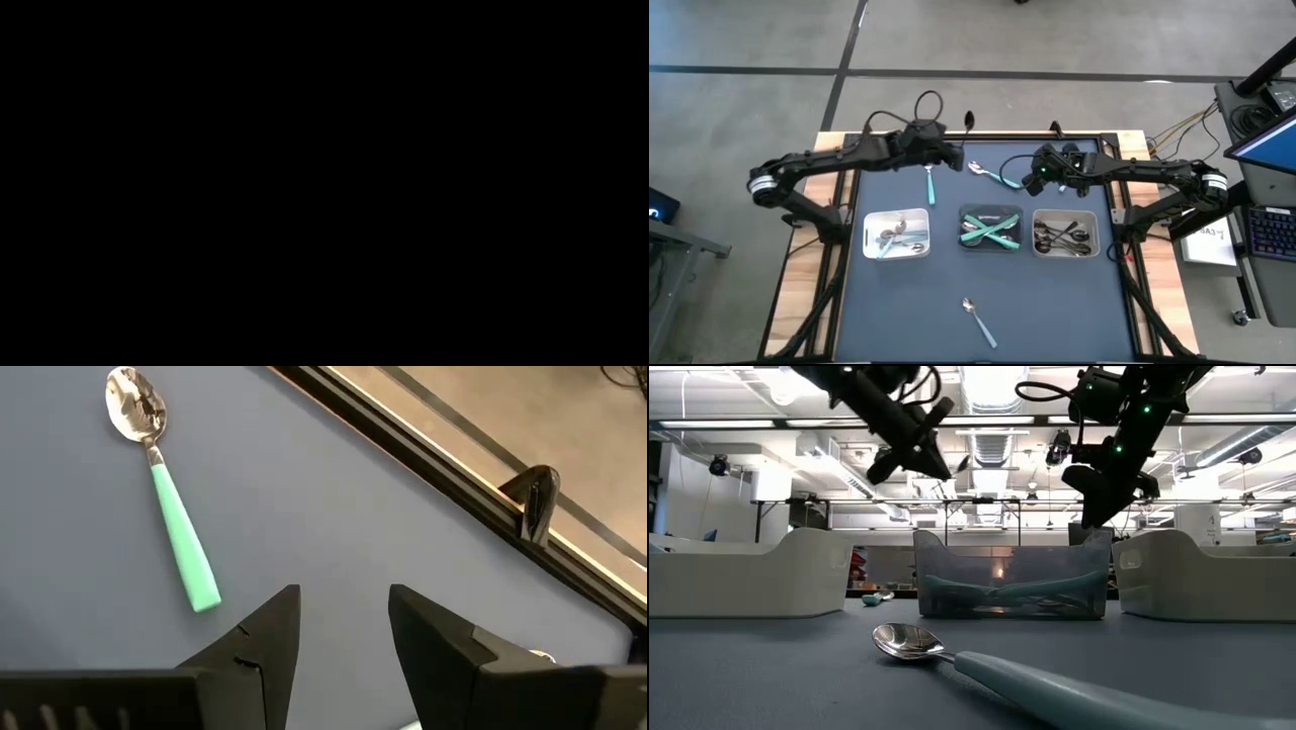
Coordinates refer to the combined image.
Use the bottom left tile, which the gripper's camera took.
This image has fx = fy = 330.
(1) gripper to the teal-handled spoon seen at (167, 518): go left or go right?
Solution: left
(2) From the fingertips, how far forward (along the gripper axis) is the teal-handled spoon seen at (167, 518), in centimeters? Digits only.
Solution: 12.2
